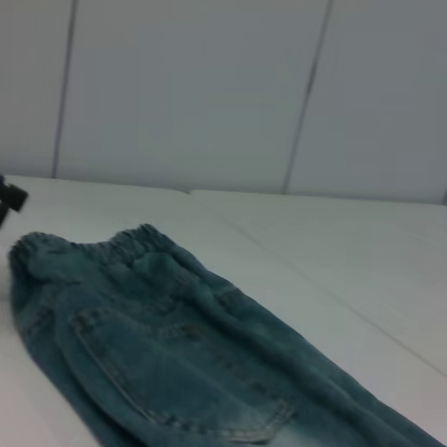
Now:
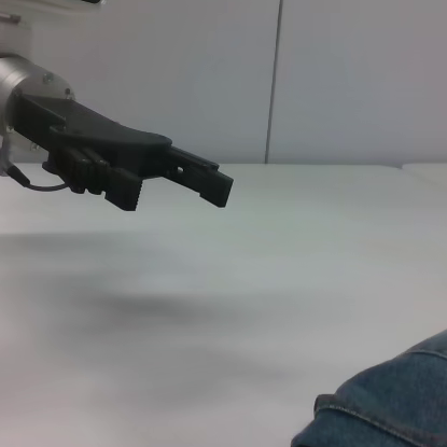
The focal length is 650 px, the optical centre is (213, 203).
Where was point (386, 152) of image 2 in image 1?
[177, 175]
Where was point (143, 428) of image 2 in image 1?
out of view
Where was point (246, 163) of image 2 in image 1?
[31, 174]
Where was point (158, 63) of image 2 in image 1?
out of view
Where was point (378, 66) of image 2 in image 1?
[173, 91]
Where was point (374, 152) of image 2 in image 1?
[165, 174]
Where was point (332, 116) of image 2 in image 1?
[125, 136]
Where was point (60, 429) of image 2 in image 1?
out of view
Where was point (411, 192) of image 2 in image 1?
[193, 218]
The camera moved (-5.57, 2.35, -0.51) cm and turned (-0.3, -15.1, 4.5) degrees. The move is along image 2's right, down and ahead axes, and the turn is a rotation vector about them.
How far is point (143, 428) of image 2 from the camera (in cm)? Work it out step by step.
Same point in image 1: out of view, so can't triangulate
Depth by eye ≈ 35.2 cm
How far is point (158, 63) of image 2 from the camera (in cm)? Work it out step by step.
Same point in image 1: out of view, so can't triangulate
Depth by eye ≈ 82.9 cm
